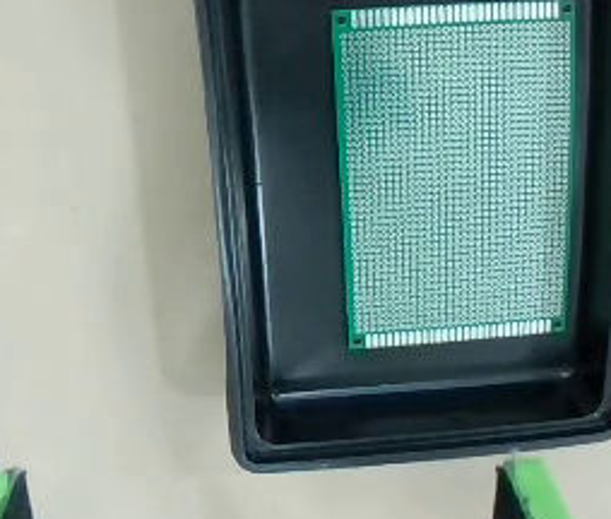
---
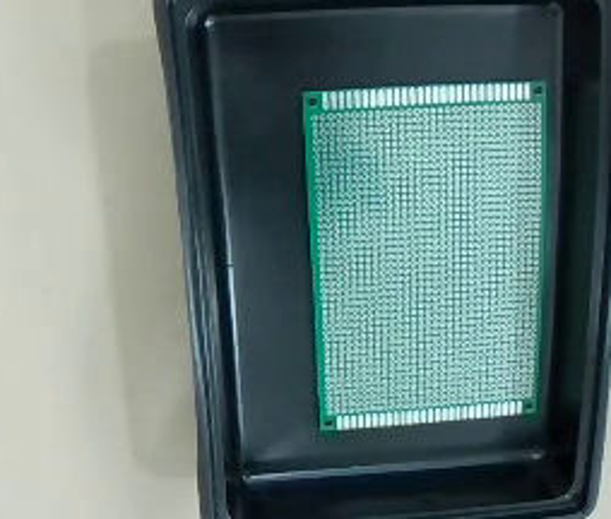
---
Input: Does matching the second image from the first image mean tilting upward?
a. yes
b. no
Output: a.
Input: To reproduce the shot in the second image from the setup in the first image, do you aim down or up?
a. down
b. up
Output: b.
